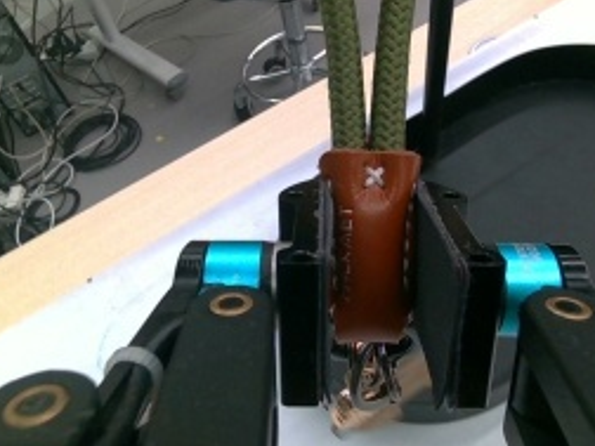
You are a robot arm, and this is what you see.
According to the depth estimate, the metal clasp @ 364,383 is 4 inches from the camera.
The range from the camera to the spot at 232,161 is 16 inches.
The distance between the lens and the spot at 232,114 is 59 inches.
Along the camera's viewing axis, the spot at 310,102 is 17 inches out.
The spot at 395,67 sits 3 inches from the camera.
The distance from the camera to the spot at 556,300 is 3 inches.
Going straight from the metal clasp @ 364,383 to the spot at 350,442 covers 6 inches.
